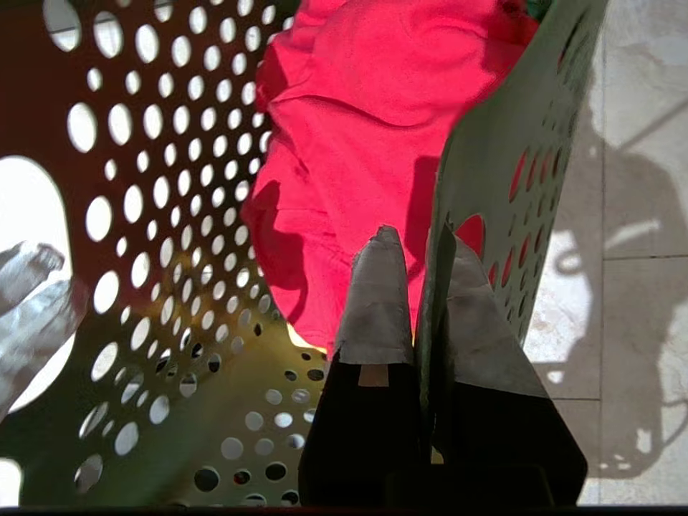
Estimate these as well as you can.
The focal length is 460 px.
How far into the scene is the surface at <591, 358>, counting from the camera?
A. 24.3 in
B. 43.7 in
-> A
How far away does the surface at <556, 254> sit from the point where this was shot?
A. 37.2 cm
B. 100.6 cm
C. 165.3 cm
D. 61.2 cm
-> D
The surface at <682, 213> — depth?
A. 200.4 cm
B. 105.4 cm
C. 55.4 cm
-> C
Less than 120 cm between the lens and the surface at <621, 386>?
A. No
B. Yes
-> B
